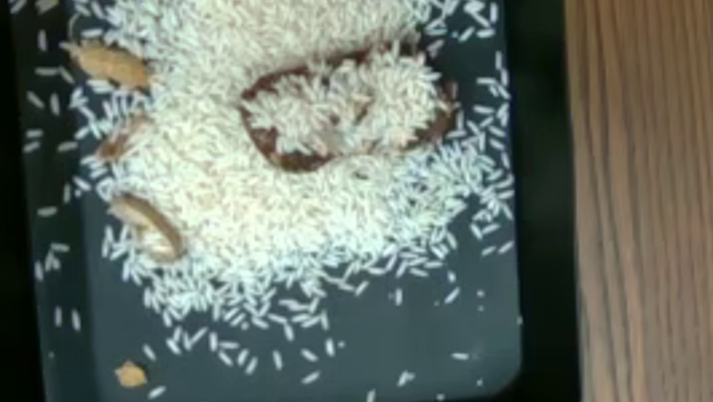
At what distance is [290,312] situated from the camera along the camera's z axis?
1.013ft

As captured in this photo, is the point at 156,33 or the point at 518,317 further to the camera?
the point at 518,317

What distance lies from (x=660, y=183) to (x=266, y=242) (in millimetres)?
144

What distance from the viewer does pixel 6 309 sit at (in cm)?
30.1

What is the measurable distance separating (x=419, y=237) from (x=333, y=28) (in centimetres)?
7.9

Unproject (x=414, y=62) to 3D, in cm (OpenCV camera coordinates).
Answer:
(2.0, -4.7, 29.3)

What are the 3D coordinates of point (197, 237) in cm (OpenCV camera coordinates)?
(-5.4, 1.2, 30.2)

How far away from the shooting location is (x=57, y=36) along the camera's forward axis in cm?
29.1

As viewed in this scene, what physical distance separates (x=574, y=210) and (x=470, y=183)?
1.59 inches

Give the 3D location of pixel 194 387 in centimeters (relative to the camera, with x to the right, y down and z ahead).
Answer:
(-5.5, 6.4, 31.1)

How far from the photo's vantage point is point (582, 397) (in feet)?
1.054

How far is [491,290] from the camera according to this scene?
0.313 m

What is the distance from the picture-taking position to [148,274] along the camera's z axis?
0.997ft

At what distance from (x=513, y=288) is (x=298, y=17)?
0.122m

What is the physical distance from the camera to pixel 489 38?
301 millimetres

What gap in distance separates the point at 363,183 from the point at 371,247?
2.3cm

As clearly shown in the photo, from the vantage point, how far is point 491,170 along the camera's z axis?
0.307 m

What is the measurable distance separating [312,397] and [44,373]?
9.1 centimetres

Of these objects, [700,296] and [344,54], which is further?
[700,296]

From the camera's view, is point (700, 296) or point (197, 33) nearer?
point (197, 33)

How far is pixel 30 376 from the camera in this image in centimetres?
30.6
